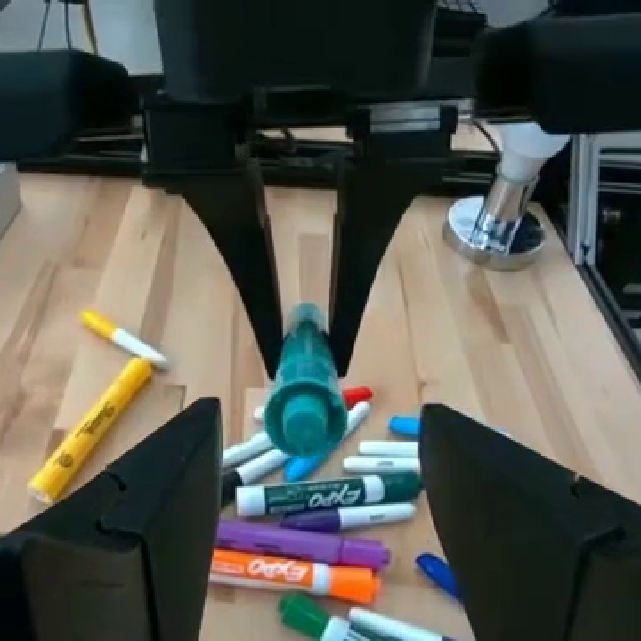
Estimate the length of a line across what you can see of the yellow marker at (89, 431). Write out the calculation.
Physical size: about 11.8 cm
Endpoints: (37, 498), (146, 362)
Size in the image = sqrt((146 - 37)^2 + (498 - 362)^2) = 174 px
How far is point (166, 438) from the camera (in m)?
0.087
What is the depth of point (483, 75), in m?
0.162
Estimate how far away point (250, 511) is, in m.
0.352
